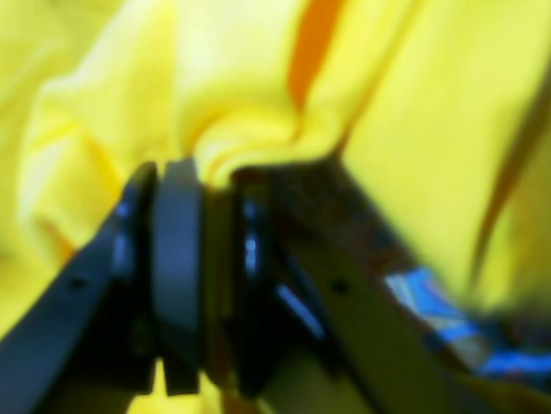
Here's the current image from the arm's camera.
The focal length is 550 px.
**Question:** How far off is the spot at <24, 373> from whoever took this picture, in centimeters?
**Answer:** 6.1 centimeters

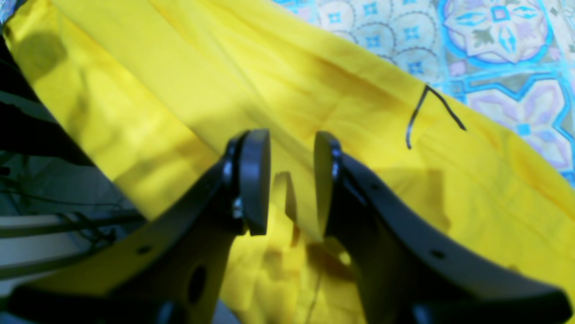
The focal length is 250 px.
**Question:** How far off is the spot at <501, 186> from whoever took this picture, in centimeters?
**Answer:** 16.6 centimeters

